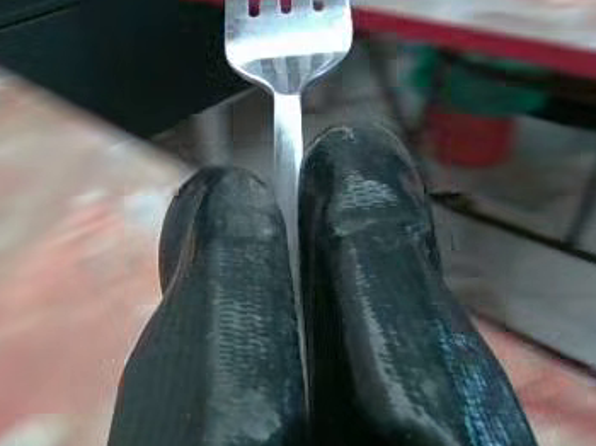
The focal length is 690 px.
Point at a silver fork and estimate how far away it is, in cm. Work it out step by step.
Position in the image: (280, 50)
Opposite edges: (229, 62), (339, 62)
Size in the image = 339 − 229 = 110 px
Real size ≈ 1.9 cm
Distance = focal length × real size ÷ size in the image = 690 × 1.9 ÷ 110 = 11.9 cm
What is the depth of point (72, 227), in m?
0.305
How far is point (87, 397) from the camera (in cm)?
22.1
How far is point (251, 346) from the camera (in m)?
0.060
